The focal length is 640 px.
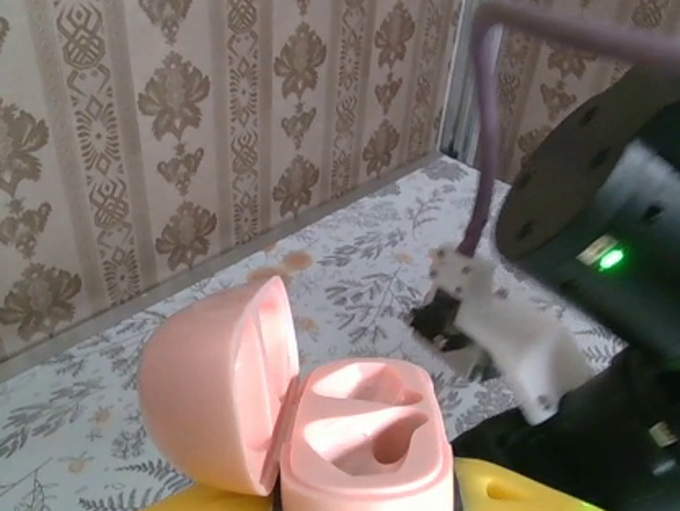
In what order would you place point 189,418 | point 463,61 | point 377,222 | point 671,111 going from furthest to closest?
point 463,61 → point 377,222 → point 671,111 → point 189,418

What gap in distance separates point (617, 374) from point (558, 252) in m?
0.080

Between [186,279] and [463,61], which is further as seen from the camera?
[463,61]

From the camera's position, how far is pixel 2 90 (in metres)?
0.420

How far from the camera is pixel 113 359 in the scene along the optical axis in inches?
19.63

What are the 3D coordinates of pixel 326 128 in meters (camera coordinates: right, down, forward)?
(-0.014, -0.136, 0.681)

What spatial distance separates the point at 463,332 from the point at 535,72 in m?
0.605

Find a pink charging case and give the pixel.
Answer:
(366,490)

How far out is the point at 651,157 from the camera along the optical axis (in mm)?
148

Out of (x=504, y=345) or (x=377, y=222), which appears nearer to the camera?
(x=504, y=345)

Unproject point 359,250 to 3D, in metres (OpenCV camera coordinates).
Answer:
(0.020, -0.005, 0.641)

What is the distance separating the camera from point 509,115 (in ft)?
2.695

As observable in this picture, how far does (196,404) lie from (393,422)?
1.10 inches

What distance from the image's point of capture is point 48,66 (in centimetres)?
43.4

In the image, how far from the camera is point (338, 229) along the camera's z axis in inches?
26.31

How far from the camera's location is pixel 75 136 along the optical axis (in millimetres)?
472

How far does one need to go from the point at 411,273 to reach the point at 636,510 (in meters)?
0.420

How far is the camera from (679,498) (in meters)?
0.196
